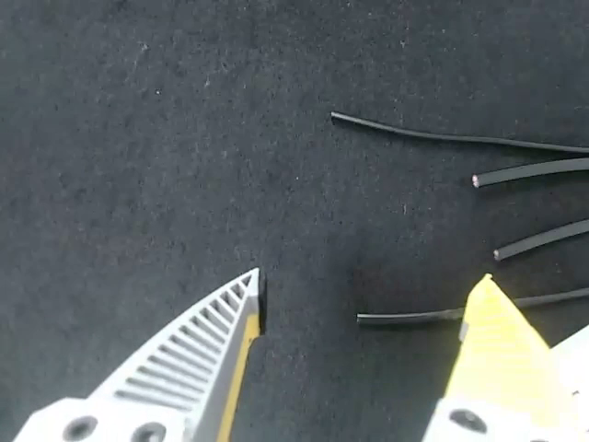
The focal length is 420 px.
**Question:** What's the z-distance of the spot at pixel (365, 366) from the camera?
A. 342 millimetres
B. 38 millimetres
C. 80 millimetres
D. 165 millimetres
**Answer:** D. 165 millimetres

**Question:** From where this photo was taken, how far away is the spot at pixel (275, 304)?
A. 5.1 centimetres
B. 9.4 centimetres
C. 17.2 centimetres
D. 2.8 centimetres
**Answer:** C. 17.2 centimetres

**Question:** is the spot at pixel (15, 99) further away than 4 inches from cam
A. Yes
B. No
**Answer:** A. Yes

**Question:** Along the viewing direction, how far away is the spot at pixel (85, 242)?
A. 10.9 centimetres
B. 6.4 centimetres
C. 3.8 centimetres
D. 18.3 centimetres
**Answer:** D. 18.3 centimetres

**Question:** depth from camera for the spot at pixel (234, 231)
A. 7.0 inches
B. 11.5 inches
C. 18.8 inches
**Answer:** A. 7.0 inches

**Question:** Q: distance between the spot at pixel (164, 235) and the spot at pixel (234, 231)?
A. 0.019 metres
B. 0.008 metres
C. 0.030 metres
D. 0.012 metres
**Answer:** C. 0.030 metres

